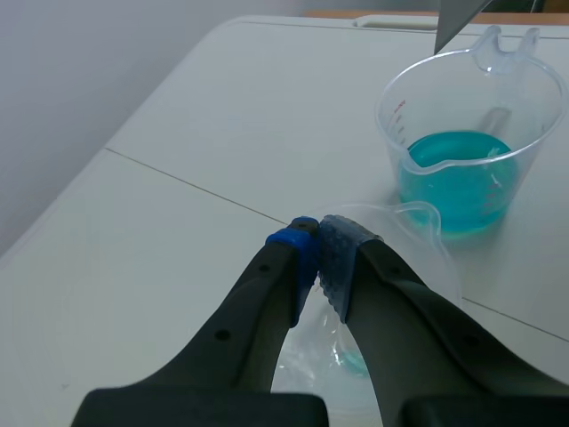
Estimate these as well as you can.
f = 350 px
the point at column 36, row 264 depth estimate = 37 centimeters.
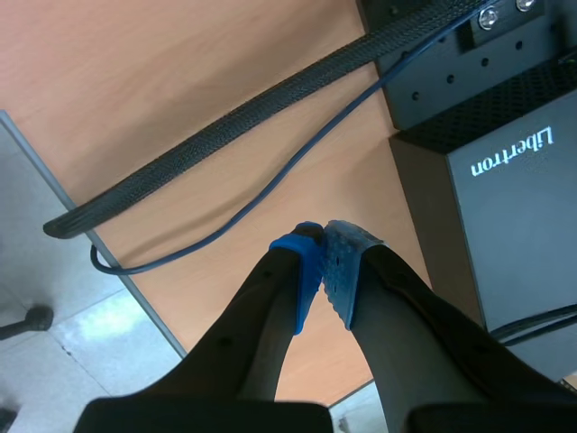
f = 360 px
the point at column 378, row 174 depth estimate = 29 centimeters.
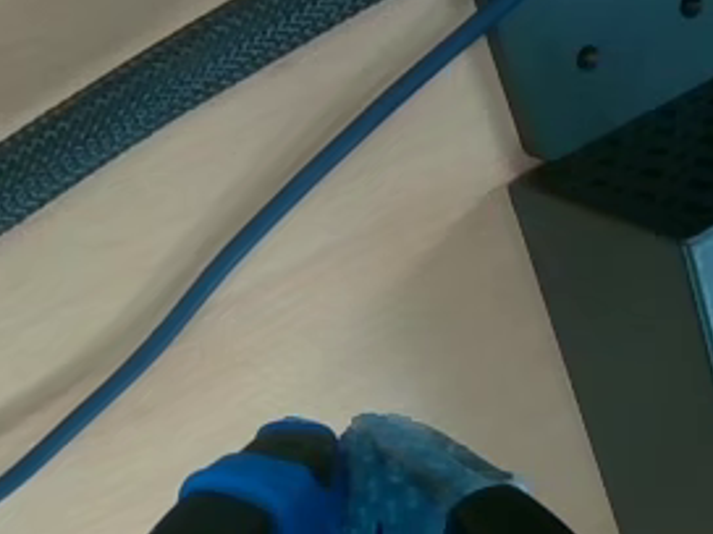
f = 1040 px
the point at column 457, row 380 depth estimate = 29 centimeters.
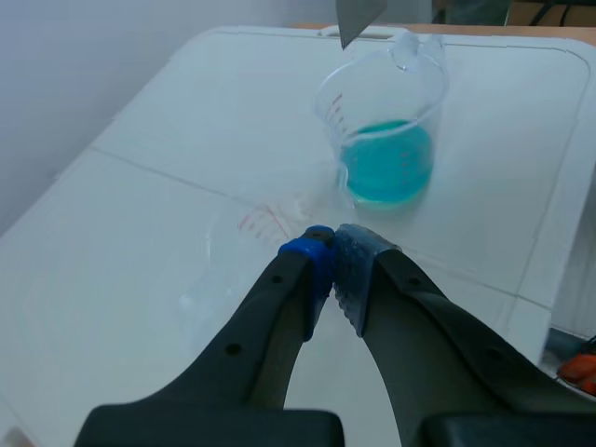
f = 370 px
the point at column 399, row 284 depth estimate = 9 centimeters.
